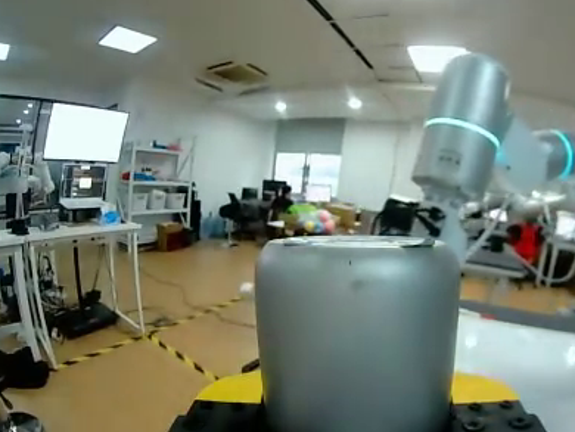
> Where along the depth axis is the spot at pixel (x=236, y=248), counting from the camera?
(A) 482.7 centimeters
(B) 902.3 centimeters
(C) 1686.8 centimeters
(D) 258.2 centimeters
A
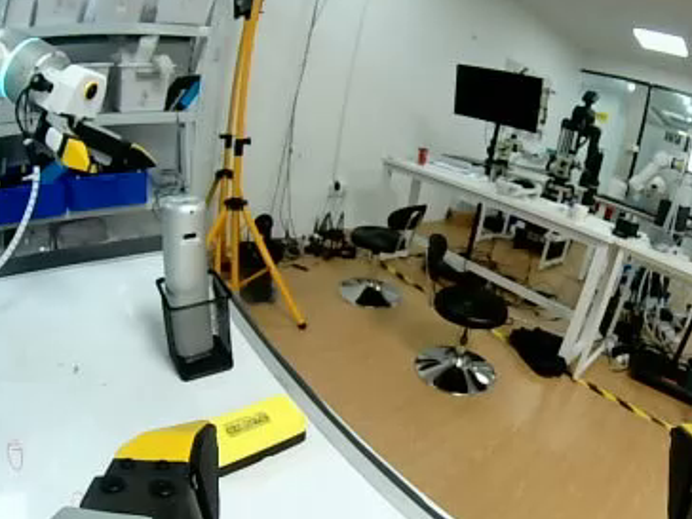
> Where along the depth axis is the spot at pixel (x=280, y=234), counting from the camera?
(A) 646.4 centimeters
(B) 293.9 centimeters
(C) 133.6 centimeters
B
